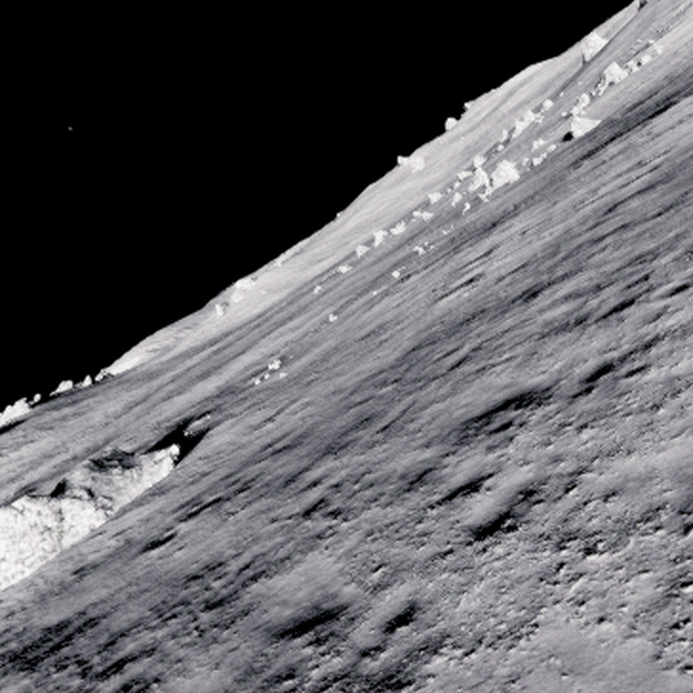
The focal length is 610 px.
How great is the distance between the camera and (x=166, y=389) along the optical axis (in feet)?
185

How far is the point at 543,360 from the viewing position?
942 centimetres

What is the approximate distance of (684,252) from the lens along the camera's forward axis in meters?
9.88

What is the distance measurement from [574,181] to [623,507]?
69.6ft

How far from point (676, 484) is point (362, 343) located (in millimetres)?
15798

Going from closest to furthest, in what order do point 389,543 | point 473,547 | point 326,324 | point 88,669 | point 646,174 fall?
point 473,547
point 389,543
point 88,669
point 646,174
point 326,324

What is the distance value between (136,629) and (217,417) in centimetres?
1688

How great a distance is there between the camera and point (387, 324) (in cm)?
2113

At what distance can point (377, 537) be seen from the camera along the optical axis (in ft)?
24.9

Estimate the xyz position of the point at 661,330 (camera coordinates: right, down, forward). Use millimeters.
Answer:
(4042, -199, 7963)

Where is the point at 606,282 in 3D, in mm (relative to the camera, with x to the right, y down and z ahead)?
(4542, -1106, 10841)

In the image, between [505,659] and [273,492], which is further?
[273,492]

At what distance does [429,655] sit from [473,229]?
2707cm

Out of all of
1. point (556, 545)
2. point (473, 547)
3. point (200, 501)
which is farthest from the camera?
point (200, 501)

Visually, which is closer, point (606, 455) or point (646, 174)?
point (606, 455)

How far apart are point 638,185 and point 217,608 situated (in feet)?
47.5

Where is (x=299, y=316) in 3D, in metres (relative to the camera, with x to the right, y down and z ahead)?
(-3.50, -2.14, 45.09)

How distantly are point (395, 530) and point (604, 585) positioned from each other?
124 inches

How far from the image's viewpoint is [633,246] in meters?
11.7

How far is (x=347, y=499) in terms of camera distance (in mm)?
9225

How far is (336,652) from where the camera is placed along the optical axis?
598 cm

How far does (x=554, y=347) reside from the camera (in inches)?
379
